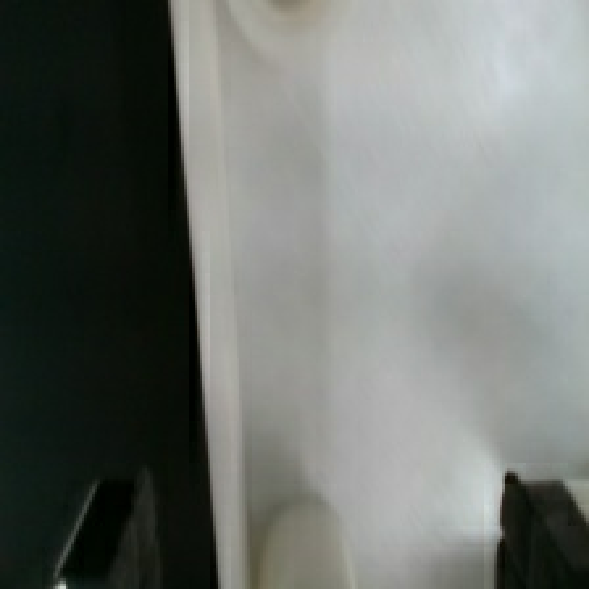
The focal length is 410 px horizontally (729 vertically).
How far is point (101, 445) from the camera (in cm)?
13.9
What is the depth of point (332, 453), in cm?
14.5
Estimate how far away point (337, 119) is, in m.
0.12
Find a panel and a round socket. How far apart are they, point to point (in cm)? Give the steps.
Panel: pixel (395, 290), depth ≈ 13.5 cm
Round socket: pixel (295, 540), depth ≈ 14.2 cm
Gap in the image plane ≈ 5.8 cm
Depth gap = 14.2 - 13.5 = 0.7 cm
Straight-line distance = √(gap in the image plane² + depth gap²) = √(5.8² + 0.7²) = 5.8 cm
